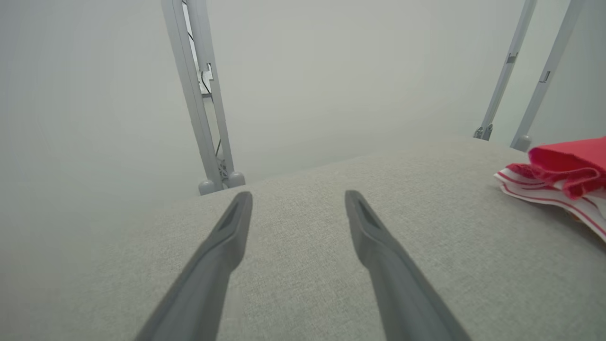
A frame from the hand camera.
The depth of point (288,22) is fifty centimetres.
The depth of point (117,243) is twenty-three centimetres.
The depth of point (332,90) is sixty-two centimetres.
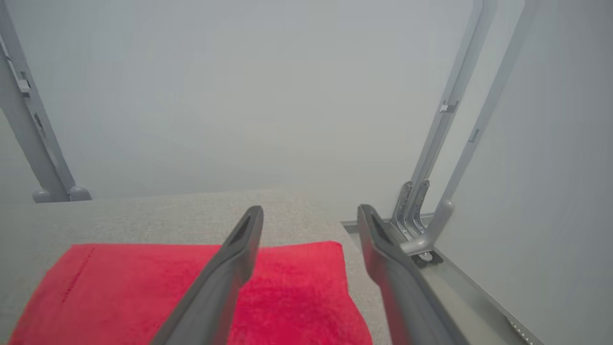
The depth of the garment at (119,287) is fourteen centimetres.
The depth of point (180,115) is fifty-five centimetres.
The depth of point (414,106) is sixty-six centimetres.
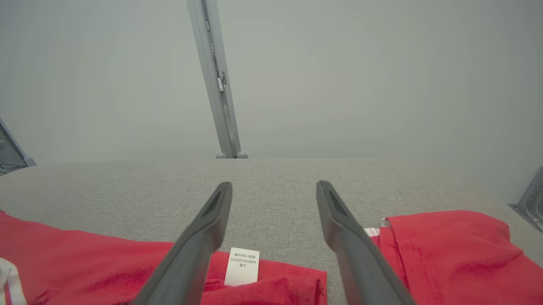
The depth of the red garment at (84,262) is twenty centimetres.
The depth of point (121,49) is sixty-three centimetres.
The depth of point (203,131) is seventy-three centimetres.
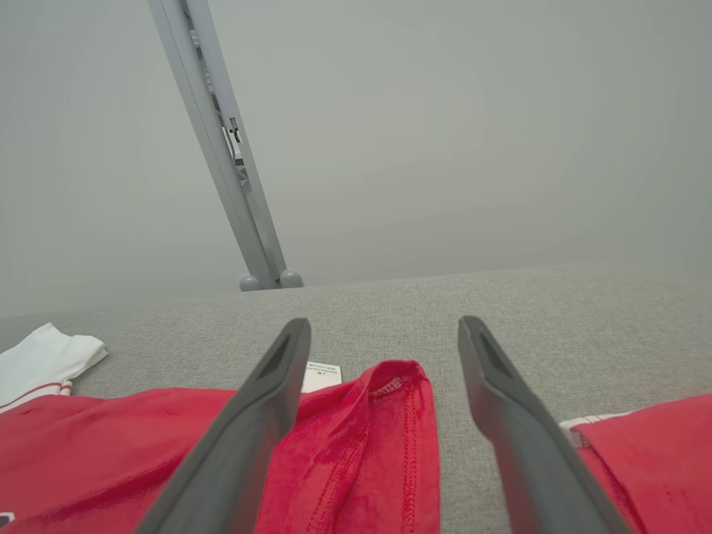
The depth of the cloth at (366,444) is nineteen centimetres.
The depth of point (342,265) is sixty-eight centimetres.
The depth of point (484,460) is seventeen centimetres.
